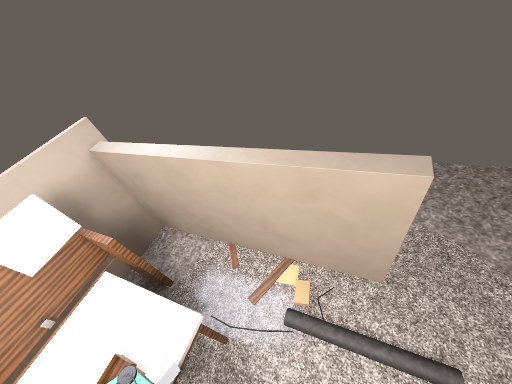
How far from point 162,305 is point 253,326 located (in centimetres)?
91.1

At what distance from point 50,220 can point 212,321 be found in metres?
1.714

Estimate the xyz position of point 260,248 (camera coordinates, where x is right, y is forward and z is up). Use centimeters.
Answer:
(5.3, 257.3, -66.6)

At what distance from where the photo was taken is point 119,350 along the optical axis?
1600 mm

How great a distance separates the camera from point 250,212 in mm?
2007

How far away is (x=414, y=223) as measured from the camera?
7.908ft

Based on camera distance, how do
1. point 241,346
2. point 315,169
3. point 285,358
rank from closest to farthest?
point 315,169, point 285,358, point 241,346

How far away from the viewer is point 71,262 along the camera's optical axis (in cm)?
197.5

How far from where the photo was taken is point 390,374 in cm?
168.1

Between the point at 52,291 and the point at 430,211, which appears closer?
the point at 52,291

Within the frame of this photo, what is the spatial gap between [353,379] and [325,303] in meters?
0.566

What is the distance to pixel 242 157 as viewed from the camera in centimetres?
155.1

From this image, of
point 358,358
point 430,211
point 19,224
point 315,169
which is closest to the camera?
point 315,169

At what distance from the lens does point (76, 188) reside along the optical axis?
7.324 ft

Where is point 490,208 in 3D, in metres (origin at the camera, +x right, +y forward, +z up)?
(2.491, 2.318, -0.175)

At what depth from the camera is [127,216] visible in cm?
277.3

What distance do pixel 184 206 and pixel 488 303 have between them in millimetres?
2917

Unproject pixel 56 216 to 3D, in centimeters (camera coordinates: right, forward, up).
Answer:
(-165.4, 180.9, -20.3)

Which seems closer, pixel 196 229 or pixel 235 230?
pixel 235 230

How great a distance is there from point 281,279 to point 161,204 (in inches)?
65.66

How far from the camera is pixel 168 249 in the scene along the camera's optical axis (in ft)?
9.854

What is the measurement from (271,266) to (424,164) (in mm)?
1816

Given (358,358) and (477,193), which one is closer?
(358,358)
